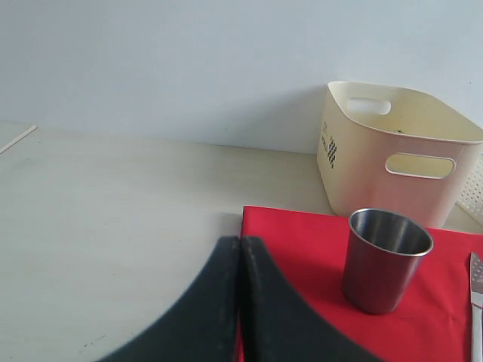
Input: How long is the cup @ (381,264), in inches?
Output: Roughly 3.9 inches.
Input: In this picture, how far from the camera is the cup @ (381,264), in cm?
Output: Depth: 33.0 centimeters.
